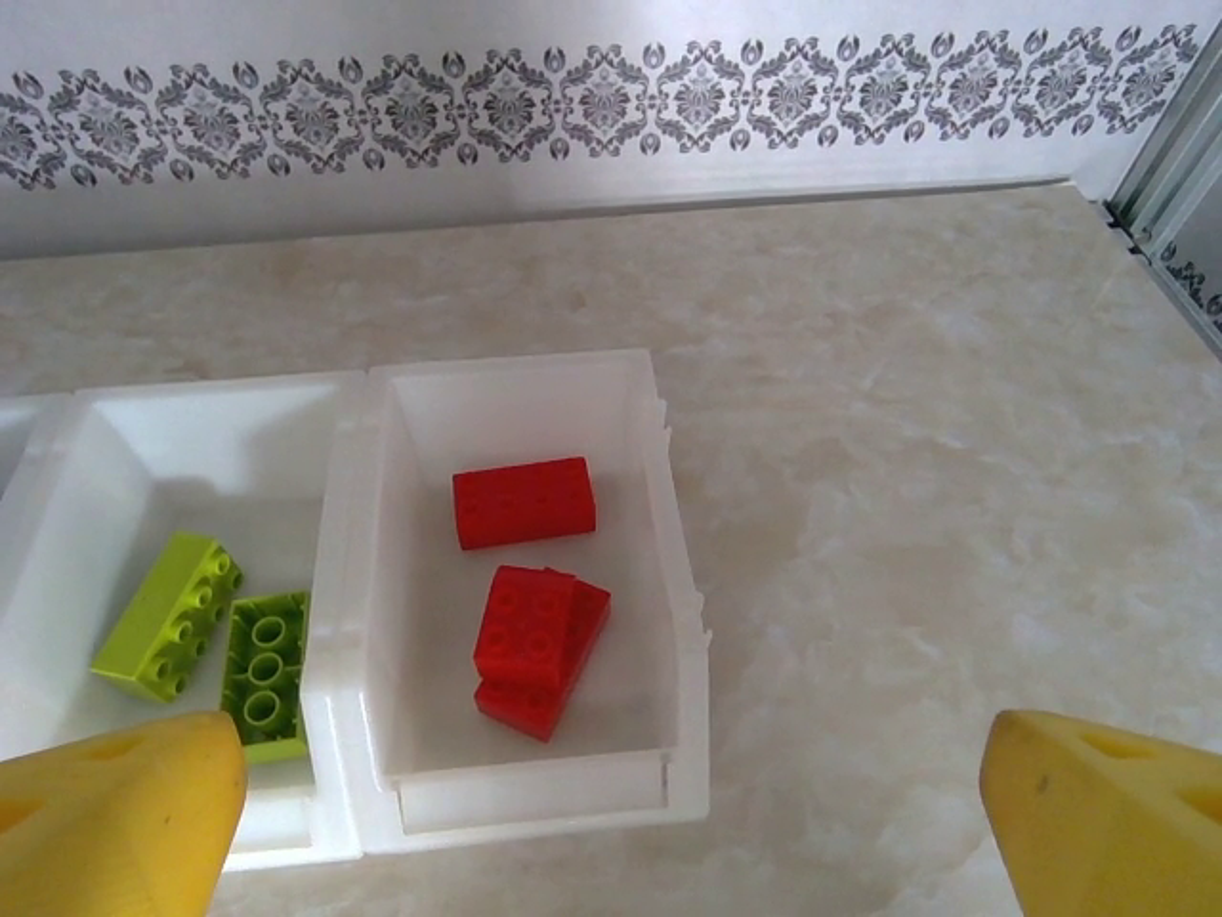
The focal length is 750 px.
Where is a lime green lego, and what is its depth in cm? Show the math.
Location: (149, 654)
Edge pixels: (136, 595), (207, 640)
Size in pixels = sqrt((207 - 136)**2 + (640 - 595)**2) = 84 px
Real size ~ 3.4 cm
Depth = focal length * real size / size in pixels = 750 * 3.4 / 84 = 30.4 cm
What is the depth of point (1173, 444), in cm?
39.8
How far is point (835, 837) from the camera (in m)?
0.28
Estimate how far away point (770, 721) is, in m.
0.31
